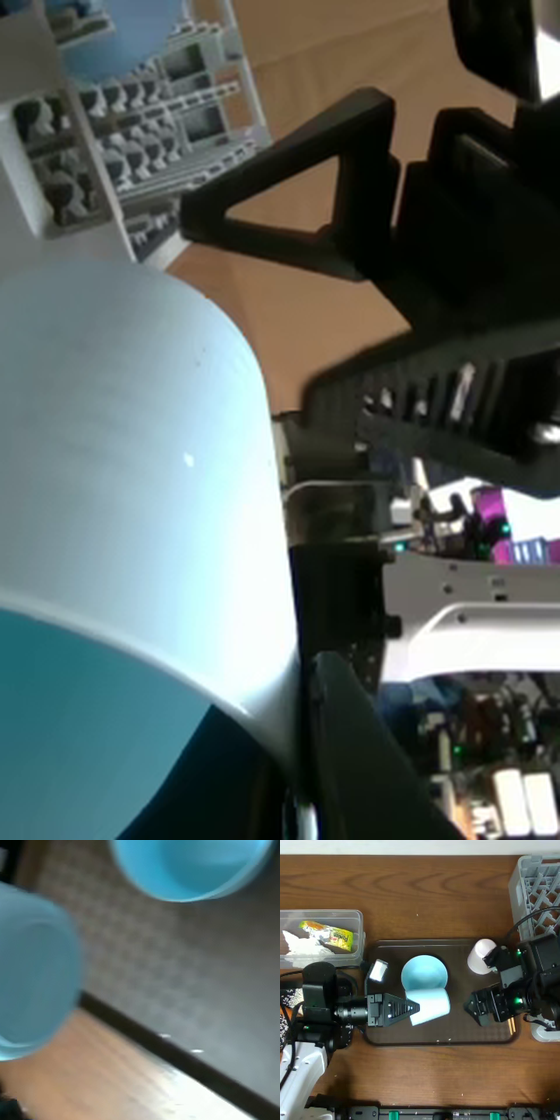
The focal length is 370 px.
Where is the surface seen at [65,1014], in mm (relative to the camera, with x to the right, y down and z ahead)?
(-28, 13, 147)

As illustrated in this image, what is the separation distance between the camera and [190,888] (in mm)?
284

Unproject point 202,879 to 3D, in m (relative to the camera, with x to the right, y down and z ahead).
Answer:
(0.049, -0.078, 0.283)

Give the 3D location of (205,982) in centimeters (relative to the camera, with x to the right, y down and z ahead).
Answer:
(5.2, 0.2, 28.2)

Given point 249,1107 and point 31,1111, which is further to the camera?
point 31,1111

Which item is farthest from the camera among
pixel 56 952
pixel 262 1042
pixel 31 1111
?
pixel 31 1111

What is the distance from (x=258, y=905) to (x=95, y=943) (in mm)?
147

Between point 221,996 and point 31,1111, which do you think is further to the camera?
point 31,1111

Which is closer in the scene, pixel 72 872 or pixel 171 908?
pixel 171 908

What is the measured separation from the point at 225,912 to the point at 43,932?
0.179m

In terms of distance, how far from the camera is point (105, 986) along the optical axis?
13.08 inches

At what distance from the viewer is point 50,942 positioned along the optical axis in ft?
0.433

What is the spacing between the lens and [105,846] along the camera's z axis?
33.2 cm

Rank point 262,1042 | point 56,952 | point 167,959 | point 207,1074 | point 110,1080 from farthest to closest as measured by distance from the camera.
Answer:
point 110,1080 > point 167,959 > point 207,1074 > point 262,1042 > point 56,952

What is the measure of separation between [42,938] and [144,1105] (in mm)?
225

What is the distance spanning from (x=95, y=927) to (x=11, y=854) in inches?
4.54

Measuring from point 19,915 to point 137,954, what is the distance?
196mm

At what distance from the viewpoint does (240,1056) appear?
0.268 metres

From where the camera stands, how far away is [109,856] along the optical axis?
0.330 m

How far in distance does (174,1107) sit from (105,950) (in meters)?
0.147

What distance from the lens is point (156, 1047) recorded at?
30.1cm

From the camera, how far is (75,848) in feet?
1.147

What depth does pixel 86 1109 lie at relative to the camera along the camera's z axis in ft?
1.136
